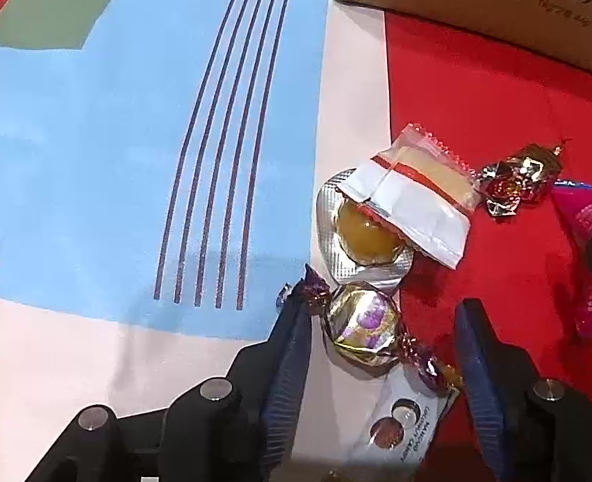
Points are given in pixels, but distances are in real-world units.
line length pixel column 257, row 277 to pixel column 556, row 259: 120mm.
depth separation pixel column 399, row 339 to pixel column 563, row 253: 32mm.
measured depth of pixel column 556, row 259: 153mm.
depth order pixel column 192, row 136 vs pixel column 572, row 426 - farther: Pixel column 192, row 136.
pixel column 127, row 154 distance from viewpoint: 147mm.
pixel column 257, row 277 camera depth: 136mm.
